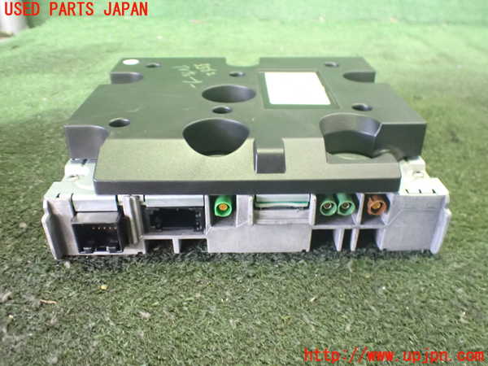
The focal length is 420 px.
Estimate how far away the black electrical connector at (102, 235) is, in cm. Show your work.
Endpoints: (73, 232), (126, 232)
True span ≈ 2.5 cm
Apparent span = 126 - 73 = 53 px
Distance = focal length · true span / apparent span = 420 · 2.5 / 53 = 19.8 cm
